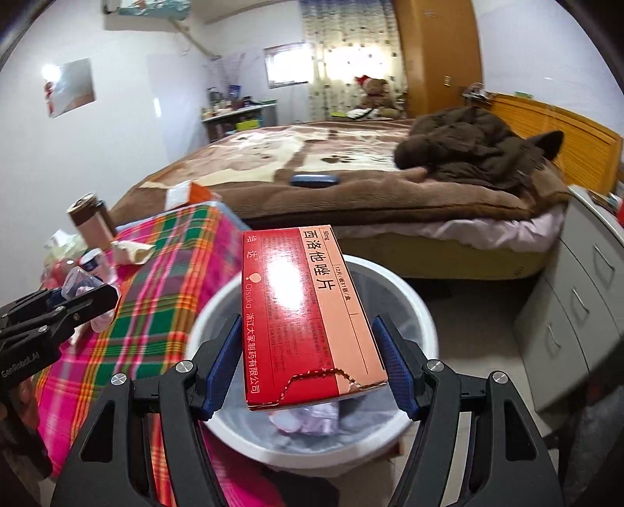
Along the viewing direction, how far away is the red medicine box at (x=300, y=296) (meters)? 0.116 meters.
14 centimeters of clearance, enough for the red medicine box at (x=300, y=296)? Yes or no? Yes.
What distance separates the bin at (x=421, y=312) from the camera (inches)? 8.1 inches.
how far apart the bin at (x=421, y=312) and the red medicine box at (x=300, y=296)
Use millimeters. 149 millimeters.
